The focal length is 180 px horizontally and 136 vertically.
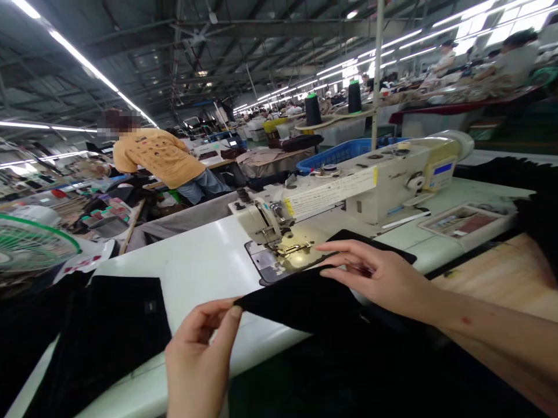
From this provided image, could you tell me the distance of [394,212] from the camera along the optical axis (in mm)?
496

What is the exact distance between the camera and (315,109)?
0.56 metres

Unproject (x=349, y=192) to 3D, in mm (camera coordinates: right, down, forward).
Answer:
(146, -45, 385)

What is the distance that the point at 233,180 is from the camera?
228.5cm

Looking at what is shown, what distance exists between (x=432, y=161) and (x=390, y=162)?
0.414 feet

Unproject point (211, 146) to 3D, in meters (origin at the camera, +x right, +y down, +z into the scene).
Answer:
(-0.712, -0.874, 1.845)

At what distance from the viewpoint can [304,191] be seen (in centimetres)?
33.9

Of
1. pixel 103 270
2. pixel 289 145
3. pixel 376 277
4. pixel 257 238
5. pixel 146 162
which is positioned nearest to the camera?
pixel 376 277

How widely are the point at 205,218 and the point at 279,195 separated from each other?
87.2 centimetres

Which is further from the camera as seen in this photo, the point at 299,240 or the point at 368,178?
the point at 299,240

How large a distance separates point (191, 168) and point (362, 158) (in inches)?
56.52

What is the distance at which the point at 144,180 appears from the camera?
1.66 m

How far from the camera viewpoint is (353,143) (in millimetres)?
1482

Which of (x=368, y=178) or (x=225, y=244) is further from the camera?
(x=225, y=244)

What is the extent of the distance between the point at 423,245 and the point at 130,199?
5.662ft

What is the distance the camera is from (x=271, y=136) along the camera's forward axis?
18.483ft

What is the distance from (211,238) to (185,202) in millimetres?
1443

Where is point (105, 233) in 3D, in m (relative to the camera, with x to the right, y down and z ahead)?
(-0.944, 0.180, 0.926)

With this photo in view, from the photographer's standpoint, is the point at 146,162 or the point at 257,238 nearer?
the point at 257,238

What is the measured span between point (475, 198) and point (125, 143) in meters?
1.86

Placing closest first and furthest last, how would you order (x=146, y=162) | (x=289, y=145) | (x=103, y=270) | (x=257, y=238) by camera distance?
(x=257, y=238)
(x=103, y=270)
(x=146, y=162)
(x=289, y=145)

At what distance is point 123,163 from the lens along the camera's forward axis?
4.281ft

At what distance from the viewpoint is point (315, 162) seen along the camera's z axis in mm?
1292
